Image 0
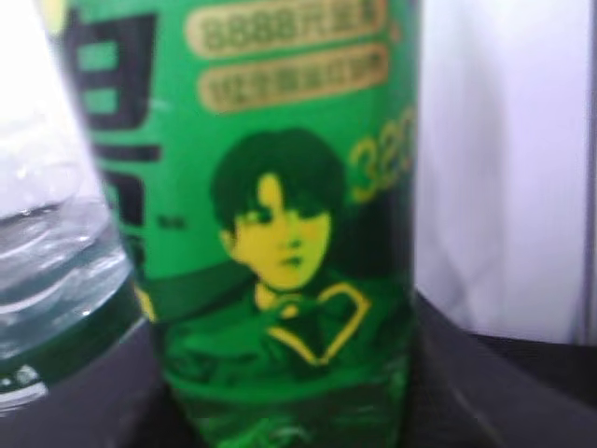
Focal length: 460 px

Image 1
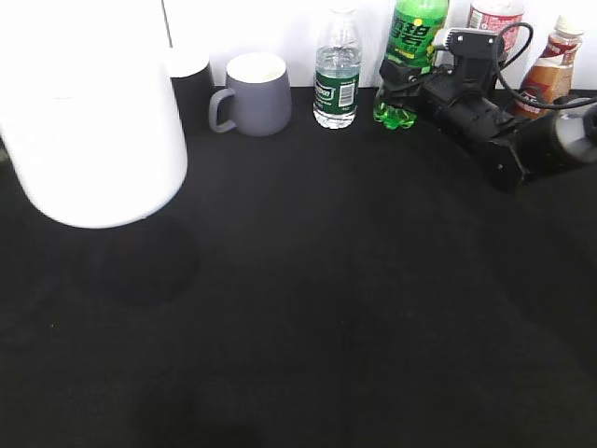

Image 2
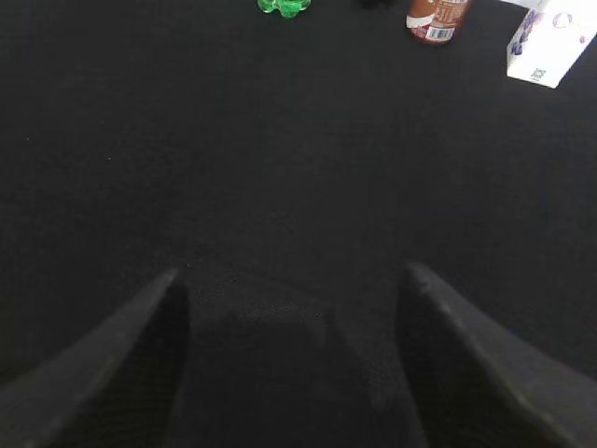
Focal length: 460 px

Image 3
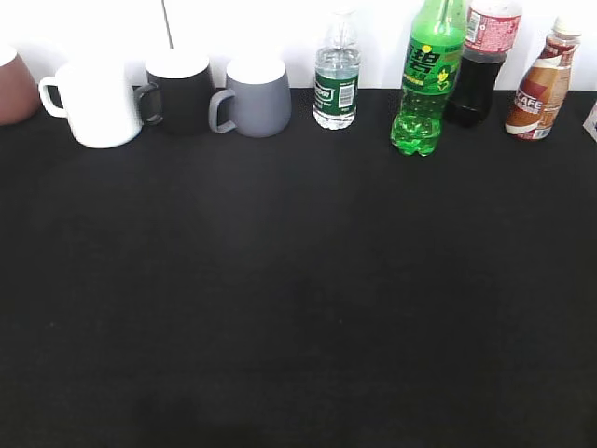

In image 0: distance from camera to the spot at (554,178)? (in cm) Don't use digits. fifteen centimetres
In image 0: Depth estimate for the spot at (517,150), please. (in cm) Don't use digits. fifteen centimetres
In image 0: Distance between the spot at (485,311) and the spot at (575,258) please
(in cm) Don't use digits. four centimetres
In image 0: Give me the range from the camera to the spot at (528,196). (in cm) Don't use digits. sixteen centimetres
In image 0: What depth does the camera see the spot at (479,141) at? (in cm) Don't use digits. sixteen centimetres
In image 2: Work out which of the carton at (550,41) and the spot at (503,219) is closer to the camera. the spot at (503,219)
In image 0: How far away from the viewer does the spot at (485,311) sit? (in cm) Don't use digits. eighteen centimetres
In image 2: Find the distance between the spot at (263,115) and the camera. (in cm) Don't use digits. thirty-six centimetres
